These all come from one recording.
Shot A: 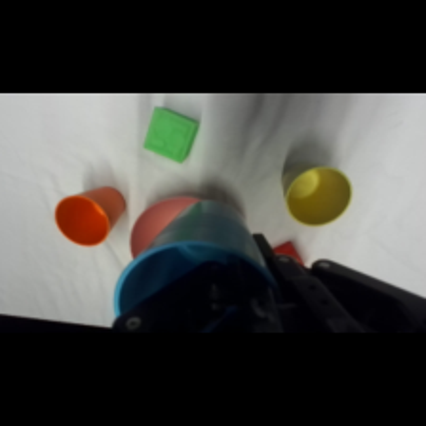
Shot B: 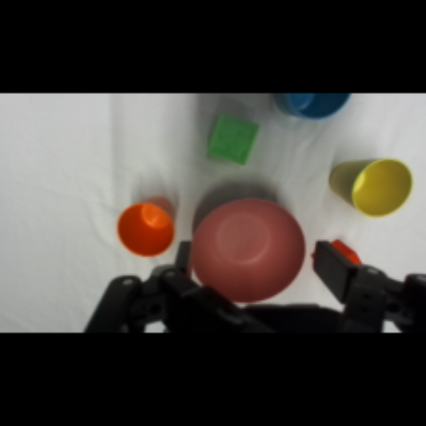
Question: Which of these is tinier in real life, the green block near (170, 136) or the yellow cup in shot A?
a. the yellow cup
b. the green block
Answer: b. the green block

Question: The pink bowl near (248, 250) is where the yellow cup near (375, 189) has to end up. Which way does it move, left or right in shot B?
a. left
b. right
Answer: a. left

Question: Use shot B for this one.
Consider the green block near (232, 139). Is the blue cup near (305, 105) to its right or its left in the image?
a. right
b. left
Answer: a. right

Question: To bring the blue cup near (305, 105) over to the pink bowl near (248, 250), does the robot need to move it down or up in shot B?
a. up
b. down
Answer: b. down

